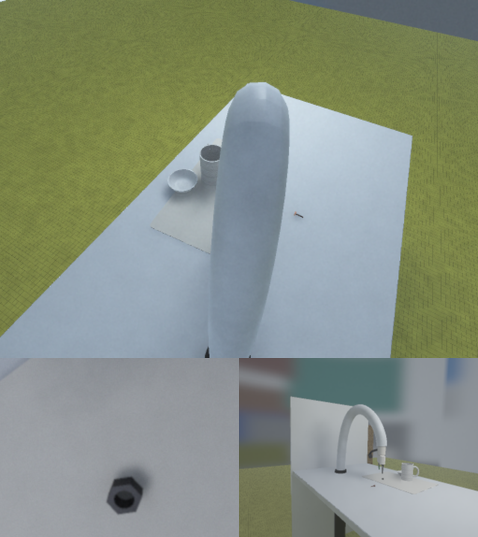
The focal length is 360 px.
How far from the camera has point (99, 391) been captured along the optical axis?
142mm

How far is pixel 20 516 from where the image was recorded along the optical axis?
169 millimetres

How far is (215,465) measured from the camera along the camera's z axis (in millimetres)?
149

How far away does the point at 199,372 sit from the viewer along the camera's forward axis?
0.135 meters

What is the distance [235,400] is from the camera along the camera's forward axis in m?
0.137
